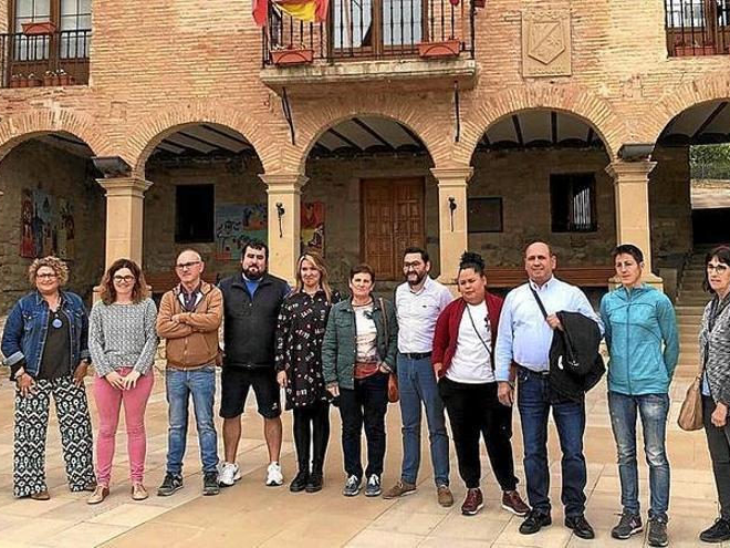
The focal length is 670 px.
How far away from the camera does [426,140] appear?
451 inches

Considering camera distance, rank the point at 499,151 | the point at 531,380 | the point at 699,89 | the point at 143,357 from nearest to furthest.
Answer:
the point at 531,380 < the point at 143,357 < the point at 699,89 < the point at 499,151

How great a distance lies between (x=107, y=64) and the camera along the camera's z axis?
1241 centimetres

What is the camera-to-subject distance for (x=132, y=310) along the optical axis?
4.83 metres

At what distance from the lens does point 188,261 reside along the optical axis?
4.85 metres

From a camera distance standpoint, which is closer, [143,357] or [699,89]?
[143,357]

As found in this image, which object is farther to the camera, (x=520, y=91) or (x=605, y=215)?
(x=605, y=215)

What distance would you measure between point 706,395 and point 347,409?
7.54 ft

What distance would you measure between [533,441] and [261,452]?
2947 millimetres

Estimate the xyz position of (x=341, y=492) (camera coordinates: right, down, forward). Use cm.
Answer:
(-17, 155, 479)

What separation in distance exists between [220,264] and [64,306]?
11933 millimetres

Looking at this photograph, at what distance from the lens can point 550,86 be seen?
11089 mm

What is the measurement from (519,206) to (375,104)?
18.1 feet

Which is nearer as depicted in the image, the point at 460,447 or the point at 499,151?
the point at 460,447

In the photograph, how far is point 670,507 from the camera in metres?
4.28

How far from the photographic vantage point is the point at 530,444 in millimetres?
3944

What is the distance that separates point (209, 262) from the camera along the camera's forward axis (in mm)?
16923

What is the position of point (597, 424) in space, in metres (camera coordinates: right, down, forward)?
(2.50, 1.62, 7.09)

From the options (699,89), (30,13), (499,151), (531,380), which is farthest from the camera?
(499,151)

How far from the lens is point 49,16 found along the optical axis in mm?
13193

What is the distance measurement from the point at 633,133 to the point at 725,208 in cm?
989

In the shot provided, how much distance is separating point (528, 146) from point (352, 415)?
1212cm

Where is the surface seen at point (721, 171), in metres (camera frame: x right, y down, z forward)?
(21.60, -6.23, 39.56)
